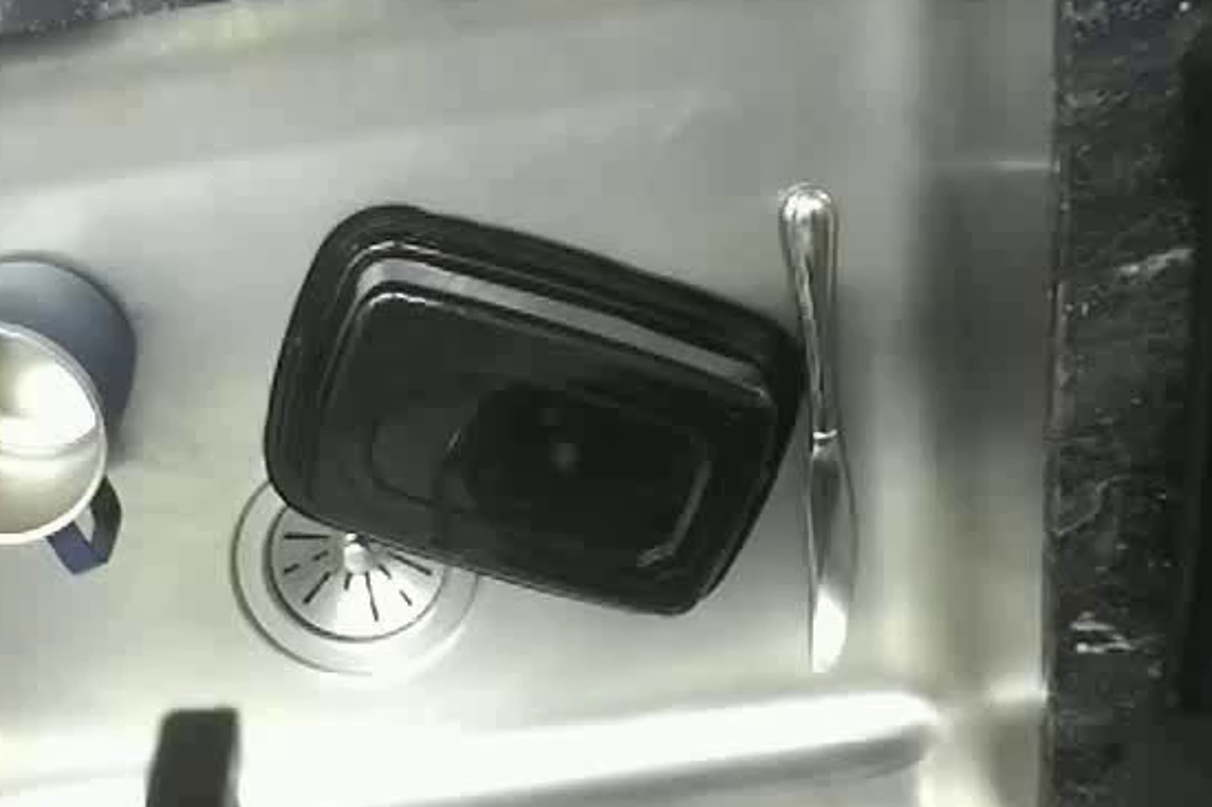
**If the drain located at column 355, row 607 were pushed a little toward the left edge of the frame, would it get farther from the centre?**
yes

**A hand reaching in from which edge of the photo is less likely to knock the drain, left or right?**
right

